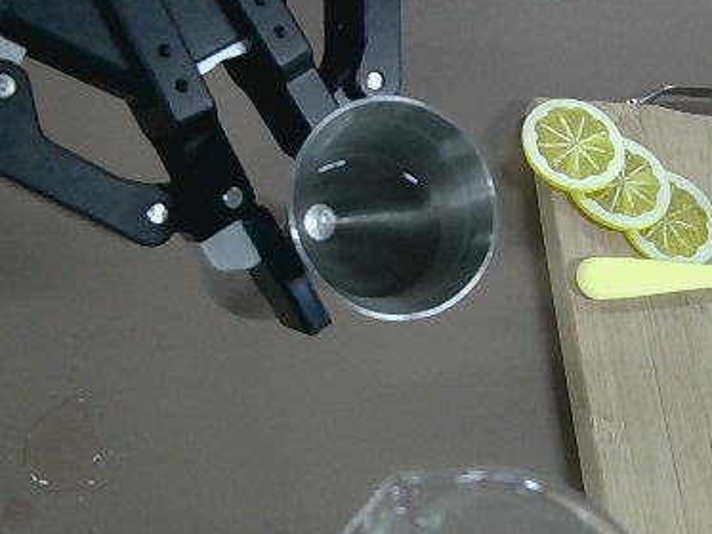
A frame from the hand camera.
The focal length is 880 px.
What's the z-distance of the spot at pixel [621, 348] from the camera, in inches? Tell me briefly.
Maybe 17 inches.
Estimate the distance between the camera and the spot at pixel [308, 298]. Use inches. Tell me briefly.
Roughly 9 inches from the viewpoint.
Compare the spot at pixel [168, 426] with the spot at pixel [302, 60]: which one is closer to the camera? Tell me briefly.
The spot at pixel [302, 60] is nearer the lens.
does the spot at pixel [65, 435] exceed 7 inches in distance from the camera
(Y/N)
Y
